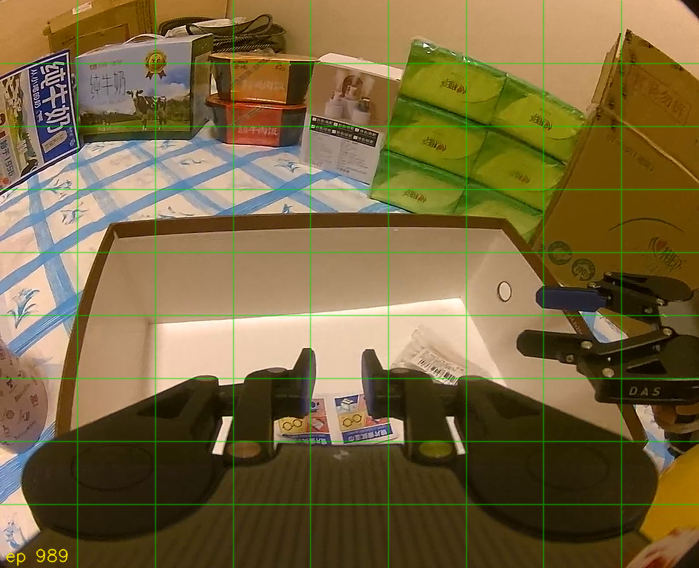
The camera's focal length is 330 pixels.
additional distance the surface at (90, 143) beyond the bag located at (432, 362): 20.4 centimetres.
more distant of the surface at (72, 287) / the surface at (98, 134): The surface at (98, 134).
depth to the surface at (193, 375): 24.5 centimetres.
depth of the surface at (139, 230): 19.5 centimetres.
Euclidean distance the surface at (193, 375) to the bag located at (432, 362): 21.4 centimetres.
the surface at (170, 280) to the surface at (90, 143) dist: 55.3 centimetres.
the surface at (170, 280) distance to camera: 23.4 centimetres.
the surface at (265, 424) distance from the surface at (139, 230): 19.0 centimetres.
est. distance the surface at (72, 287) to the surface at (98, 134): 43.7 centimetres.
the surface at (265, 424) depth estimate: 6.7 centimetres.
